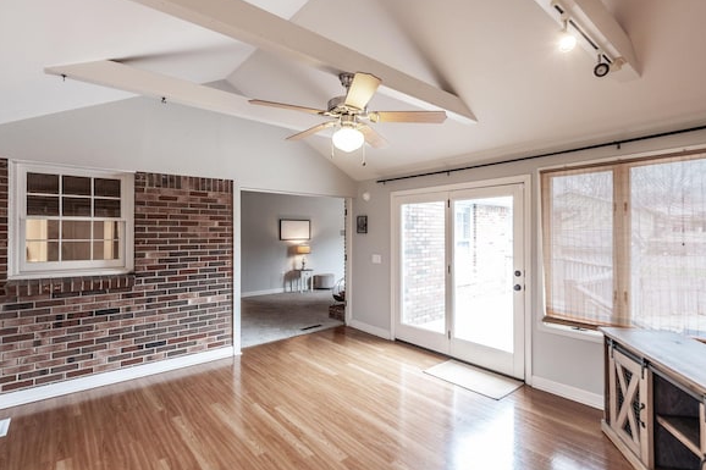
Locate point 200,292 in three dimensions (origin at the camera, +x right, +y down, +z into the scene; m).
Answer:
(-1.78, 0.67, 4.08)

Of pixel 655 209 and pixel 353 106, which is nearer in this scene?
pixel 353 106

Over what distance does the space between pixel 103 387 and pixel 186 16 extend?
140 inches

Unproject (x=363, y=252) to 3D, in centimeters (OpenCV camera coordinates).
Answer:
(16, 26, 536)

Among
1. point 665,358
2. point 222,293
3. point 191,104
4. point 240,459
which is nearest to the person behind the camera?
point 665,358

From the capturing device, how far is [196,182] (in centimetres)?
401

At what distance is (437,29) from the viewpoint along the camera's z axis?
2.44m

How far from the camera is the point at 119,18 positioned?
71.9 inches

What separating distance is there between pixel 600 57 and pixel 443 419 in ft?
8.93

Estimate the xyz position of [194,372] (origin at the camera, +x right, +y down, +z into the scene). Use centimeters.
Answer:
(-171, 149, 377)

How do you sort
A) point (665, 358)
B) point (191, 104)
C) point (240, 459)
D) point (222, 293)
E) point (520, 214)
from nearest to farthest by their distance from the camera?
1. point (665, 358)
2. point (240, 459)
3. point (191, 104)
4. point (520, 214)
5. point (222, 293)

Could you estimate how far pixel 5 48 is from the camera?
172cm

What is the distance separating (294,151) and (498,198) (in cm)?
273

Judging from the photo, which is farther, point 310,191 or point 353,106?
point 310,191

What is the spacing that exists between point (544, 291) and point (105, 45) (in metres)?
3.95

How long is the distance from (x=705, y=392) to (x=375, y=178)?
405 cm

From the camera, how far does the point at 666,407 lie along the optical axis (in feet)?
6.88

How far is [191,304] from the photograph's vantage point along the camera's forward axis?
402 centimetres

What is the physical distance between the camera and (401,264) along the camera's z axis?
4.76 meters

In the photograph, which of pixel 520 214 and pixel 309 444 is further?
pixel 520 214

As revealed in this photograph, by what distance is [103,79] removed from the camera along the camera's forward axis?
7.78 feet

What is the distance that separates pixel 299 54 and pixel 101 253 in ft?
10.3

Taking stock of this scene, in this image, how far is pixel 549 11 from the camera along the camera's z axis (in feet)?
5.28
